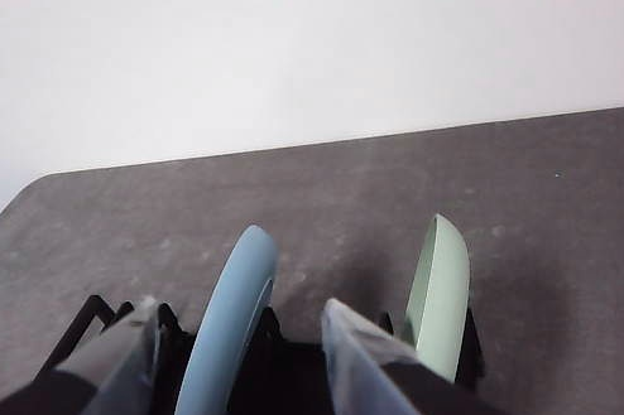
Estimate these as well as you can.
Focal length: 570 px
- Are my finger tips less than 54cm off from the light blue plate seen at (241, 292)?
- Yes
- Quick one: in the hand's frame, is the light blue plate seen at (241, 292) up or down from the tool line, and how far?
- Down by 13.1cm
